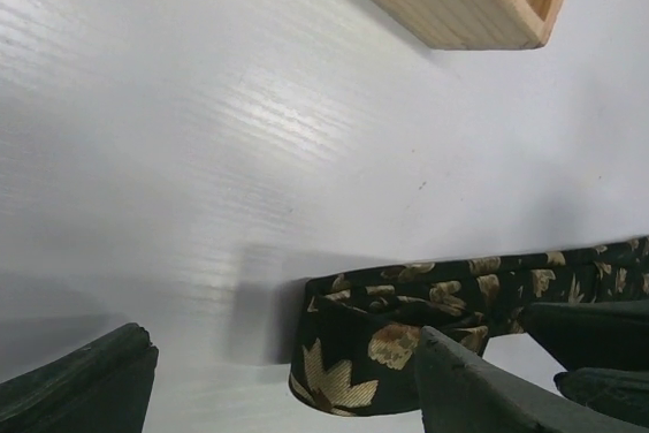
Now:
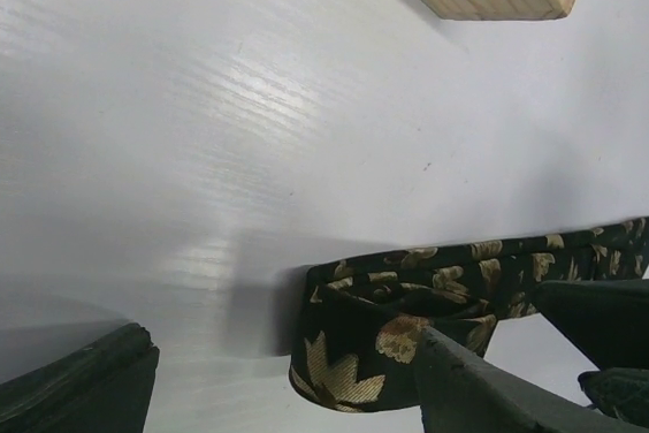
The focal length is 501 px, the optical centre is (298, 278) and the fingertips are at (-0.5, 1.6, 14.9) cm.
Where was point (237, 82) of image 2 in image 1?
[238, 109]
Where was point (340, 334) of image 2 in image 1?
[334, 341]
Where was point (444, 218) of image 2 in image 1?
[442, 234]
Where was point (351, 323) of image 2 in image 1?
[344, 331]
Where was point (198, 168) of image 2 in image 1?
[202, 187]
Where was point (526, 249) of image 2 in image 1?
[525, 265]
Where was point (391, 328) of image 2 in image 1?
[383, 336]
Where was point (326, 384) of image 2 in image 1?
[322, 388]
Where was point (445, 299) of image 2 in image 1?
[441, 312]
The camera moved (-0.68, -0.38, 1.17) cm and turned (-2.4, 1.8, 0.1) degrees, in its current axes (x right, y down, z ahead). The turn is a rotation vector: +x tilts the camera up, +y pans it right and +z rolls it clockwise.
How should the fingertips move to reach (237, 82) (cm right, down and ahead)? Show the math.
In image 1: (238, 109)
Lens distortion: small, but the point shifts too little to triangulate reliably
Depth by eye ≈ 14.5 cm
Right of the camera = (x - centre x) × depth / focal length = (237 - 298) × 14.5 / 501 = -1.8 cm
Down from the camera = (y - centre y) × depth / focal length = (82 - 278) × 14.5 / 501 = -5.7 cm
From the fingertips = (right, down, depth) - fingertips = (-1.8, -5.7, 14.5) - (-0.5, 1.6, 14.9) = (-1.3, -7.3, -0.4) cm
Between the fingers? no
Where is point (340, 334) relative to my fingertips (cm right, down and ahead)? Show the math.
In image 1: (334, 341)
Lens distortion: small
Without the rotation = (334, 341) rotated by (2.4, -1.8, -0.1) degrees = (318, 320)
Shift in x = 318 - 340 = -22 px
Pixels from centre = 318 - 298 = 20 px
Depth = (focal length × move right - pixels from centre × move ahead) / shift = (501 × (-0.68) - 20 × 1.17) / (-22) = (-340.68 - 23.4) / (-22) = -364.08 / (-22) = 16.5 cm
Right of the camera = (x - centre x) × depth / focal length = (340 - 298) × 16.5 / 501 = 1.4 cm
Down from the camera = (y - centre y) × depth / focal length = (334 - 278) × 16.5 / 501 = 1.8 cm
From the fingertips = (right, down, depth) - fingertips = (1.4, 1.8, 16.5) - (-0.5, 1.6, 14.9) = (1.9, 0.2, 1.6) cm
Between the fingers? maybe
